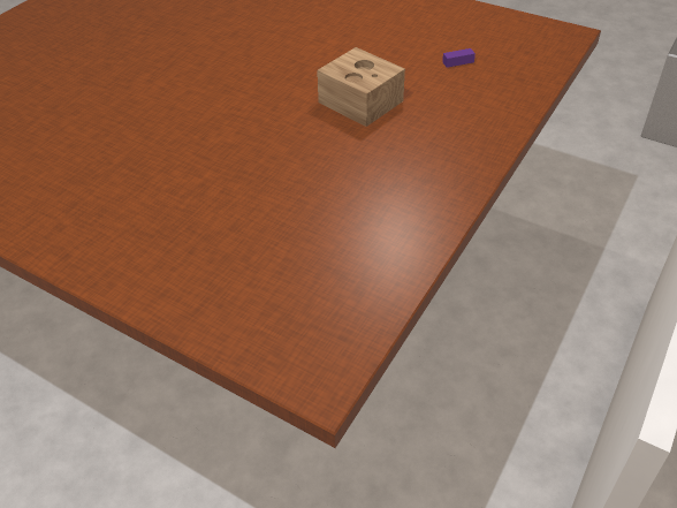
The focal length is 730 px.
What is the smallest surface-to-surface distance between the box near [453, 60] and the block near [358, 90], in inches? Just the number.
4.9

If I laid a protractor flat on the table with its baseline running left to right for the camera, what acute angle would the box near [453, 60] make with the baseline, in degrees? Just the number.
17

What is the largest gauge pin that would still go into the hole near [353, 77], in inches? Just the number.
1.1

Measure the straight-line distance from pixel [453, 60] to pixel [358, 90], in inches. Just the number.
9.0

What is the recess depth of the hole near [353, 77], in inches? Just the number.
0.2

